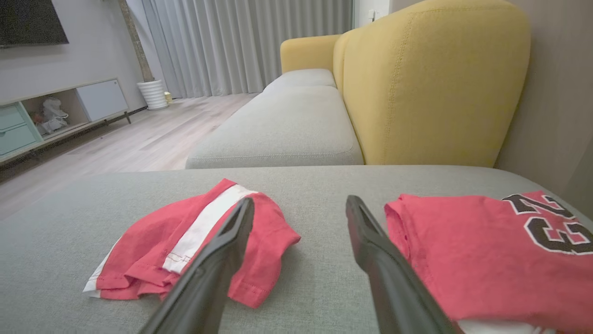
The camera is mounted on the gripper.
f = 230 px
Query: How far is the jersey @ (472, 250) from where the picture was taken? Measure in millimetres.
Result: 220 millimetres
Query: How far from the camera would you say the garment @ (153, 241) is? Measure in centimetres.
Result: 29 centimetres
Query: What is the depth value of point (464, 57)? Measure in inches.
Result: 18 inches
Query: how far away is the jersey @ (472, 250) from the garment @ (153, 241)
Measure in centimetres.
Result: 36 centimetres
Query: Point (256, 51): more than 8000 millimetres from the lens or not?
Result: No
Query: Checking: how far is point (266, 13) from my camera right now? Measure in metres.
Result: 3.21 metres
